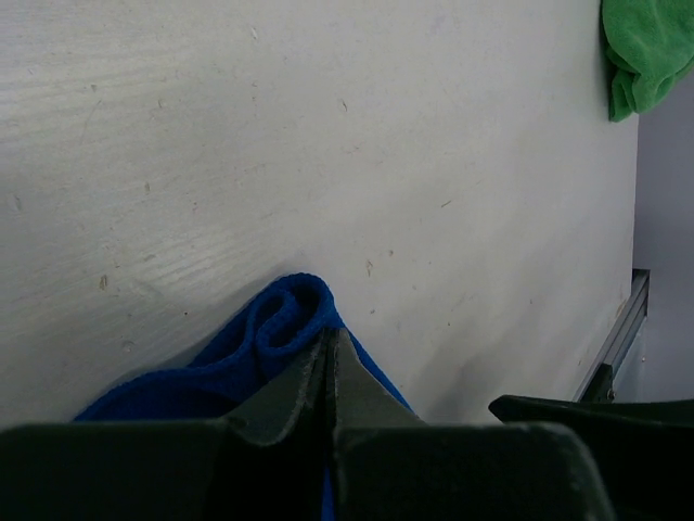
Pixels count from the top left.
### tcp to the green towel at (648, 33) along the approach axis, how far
280 mm.

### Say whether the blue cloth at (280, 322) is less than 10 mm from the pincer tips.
No.

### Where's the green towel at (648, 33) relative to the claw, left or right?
Right.

